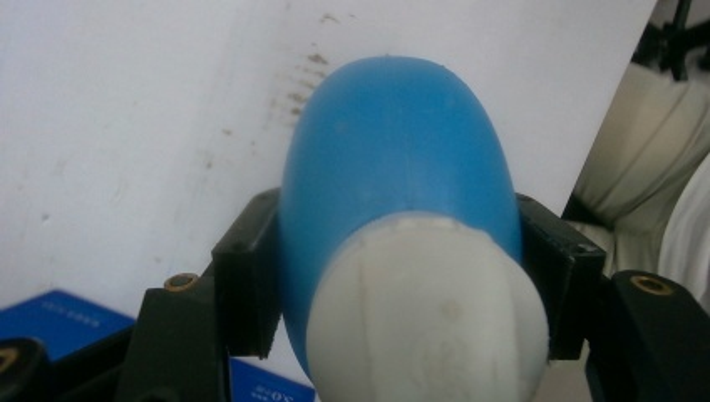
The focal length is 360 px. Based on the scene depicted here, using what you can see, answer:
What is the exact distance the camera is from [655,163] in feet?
1.355

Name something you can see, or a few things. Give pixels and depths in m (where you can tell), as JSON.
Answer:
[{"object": "blue bottle", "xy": [394, 168]}, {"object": "white cap", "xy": [427, 327], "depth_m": 0.052}]

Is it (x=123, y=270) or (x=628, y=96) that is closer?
(x=123, y=270)

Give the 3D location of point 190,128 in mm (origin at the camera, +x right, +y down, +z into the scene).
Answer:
(-137, -61, 299)

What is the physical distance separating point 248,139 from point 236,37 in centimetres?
8.2

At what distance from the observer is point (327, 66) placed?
11.55 inches

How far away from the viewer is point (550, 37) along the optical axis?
290 millimetres

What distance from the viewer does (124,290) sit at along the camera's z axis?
0.315 metres

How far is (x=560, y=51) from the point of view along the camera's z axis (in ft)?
0.956

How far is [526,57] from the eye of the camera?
0.292 m

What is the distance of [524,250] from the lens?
0.089m

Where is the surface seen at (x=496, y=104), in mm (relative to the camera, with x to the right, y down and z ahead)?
(115, -79, 296)

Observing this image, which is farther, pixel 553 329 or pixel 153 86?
pixel 153 86

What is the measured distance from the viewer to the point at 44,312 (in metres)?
0.284

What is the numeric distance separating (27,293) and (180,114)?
209 mm

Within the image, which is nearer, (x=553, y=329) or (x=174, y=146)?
(x=553, y=329)

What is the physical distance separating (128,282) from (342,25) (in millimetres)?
283

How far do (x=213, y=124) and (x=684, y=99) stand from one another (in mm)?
502
